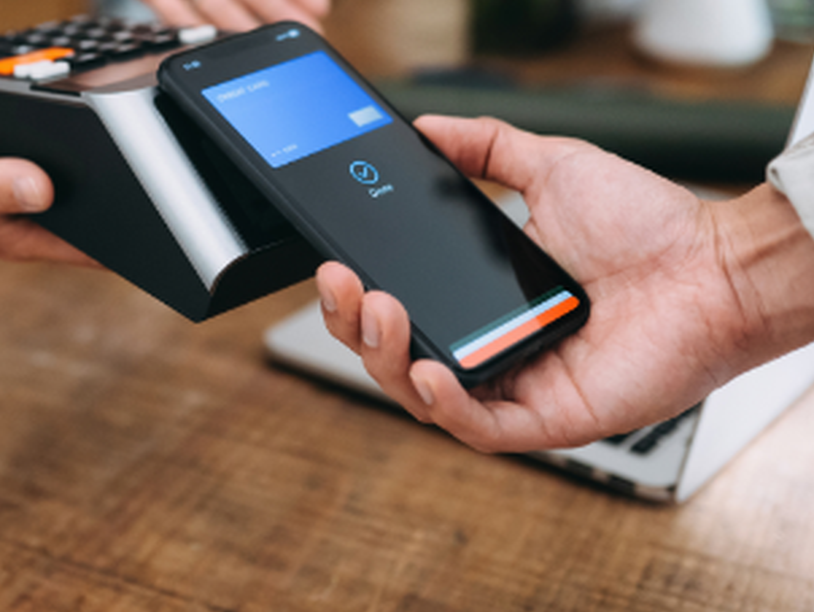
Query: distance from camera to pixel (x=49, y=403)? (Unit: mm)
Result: ~690 millimetres.
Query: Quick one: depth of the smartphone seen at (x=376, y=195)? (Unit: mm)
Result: ~590 millimetres.
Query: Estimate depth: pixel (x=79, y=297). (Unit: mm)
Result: ~781 millimetres.
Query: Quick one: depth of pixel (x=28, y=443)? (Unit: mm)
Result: ~663 millimetres.
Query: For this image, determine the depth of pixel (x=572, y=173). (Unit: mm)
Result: ~604 millimetres.
